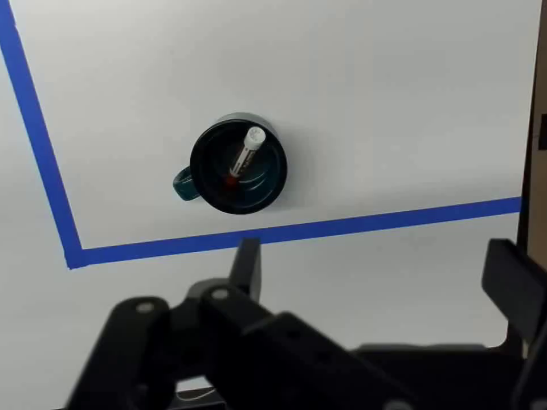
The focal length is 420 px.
### I want the depth gap: how far behind the spot at (129, 24) is the spot at (34, 318)? Tell me briefly.
About 13.3 centimetres further away.

### hey which is further back, the marker at (245, 156) or the spot at (54, 182)
Tell me briefly.
I think the spot at (54, 182).

### What is the distance between the spot at (313, 64) and the marker at (245, 156), measured point to point? Tell me briefly.
Approximately 14.8 centimetres.

### Estimate the camera's range to the spot at (529, 299). Tell me briefly.
It's about 12.6 centimetres away.

